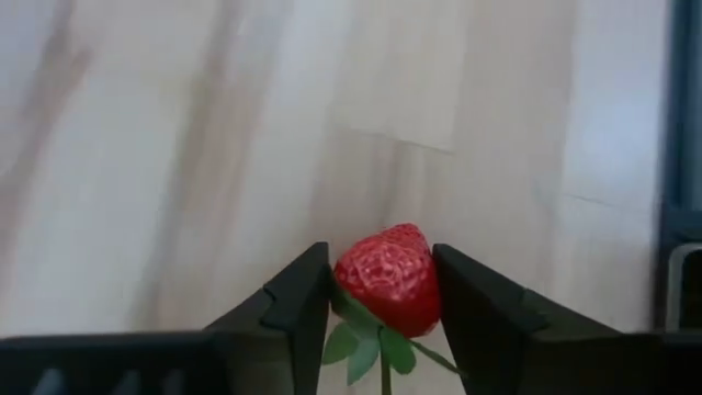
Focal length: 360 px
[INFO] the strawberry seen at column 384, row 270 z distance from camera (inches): 4
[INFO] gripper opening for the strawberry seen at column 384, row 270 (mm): 21
